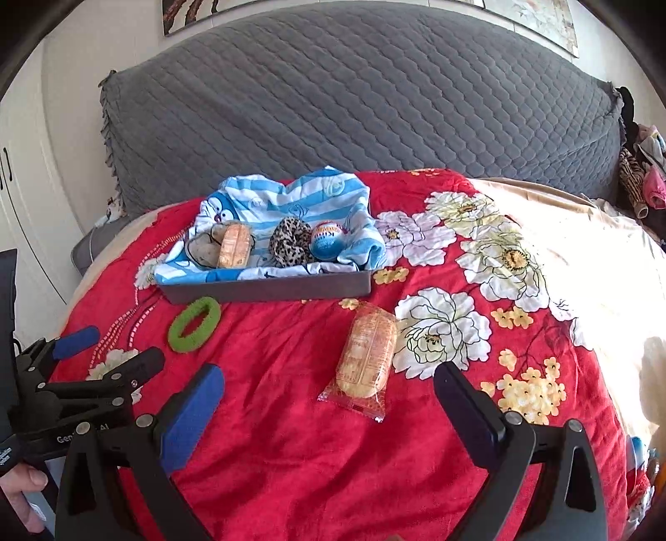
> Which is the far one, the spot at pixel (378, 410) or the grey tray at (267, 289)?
the grey tray at (267, 289)
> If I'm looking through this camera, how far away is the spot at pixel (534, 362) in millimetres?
183 mm
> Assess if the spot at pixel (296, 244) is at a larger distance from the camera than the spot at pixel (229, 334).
yes
